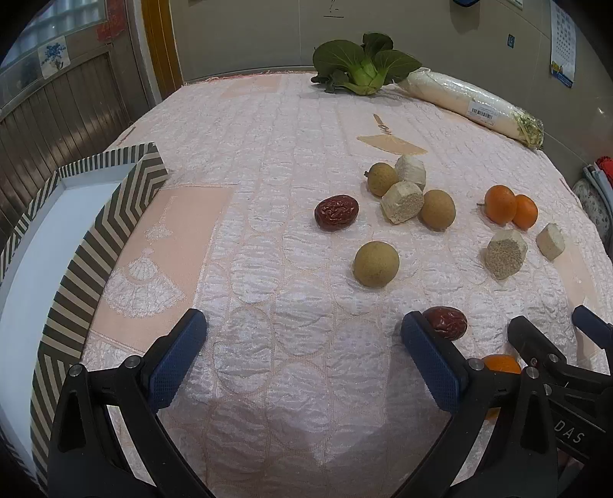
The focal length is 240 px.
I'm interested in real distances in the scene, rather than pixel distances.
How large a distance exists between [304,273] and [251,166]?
0.112 metres

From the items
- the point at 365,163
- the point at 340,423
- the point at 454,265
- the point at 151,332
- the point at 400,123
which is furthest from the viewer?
the point at 400,123

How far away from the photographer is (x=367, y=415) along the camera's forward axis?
3.32 inches

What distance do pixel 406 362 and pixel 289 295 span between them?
0.070m

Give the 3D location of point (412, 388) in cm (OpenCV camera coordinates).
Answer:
(5.2, 6.7, 9.0)

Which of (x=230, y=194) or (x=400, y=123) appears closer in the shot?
(x=230, y=194)

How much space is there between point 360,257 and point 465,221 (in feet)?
0.355

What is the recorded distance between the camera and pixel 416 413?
0.270ft

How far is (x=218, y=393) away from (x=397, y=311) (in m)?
0.099

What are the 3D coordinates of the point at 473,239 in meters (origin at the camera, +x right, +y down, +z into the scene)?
(0.128, -0.008, 0.143)

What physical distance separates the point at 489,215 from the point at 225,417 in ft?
0.758

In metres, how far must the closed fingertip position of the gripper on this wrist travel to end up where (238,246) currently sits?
0.055

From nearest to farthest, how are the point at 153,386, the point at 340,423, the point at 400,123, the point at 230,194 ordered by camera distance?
1. the point at 153,386
2. the point at 340,423
3. the point at 230,194
4. the point at 400,123

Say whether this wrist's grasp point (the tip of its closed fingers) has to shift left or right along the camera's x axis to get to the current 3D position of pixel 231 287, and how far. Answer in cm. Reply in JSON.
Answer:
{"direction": "left", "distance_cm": 3.9}

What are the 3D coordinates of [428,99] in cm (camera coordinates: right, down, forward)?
(22.2, -26.6, 31.2)

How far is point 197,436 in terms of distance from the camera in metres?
0.076

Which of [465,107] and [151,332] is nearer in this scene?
[151,332]

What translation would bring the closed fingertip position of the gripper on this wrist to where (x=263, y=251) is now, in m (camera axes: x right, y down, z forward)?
(-0.023, -0.034, 0.007)

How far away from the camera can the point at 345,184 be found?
0.174 metres

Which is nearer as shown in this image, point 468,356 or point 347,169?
point 468,356

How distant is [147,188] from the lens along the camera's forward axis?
159 mm

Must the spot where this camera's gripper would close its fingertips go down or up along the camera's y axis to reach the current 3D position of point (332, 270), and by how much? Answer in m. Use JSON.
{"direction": "up", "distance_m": 0.023}

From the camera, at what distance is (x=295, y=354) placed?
0.103 metres

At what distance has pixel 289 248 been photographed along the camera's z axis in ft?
0.456

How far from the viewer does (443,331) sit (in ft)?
0.306

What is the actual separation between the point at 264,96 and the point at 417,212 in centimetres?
30.4

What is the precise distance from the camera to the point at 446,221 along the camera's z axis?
138 millimetres
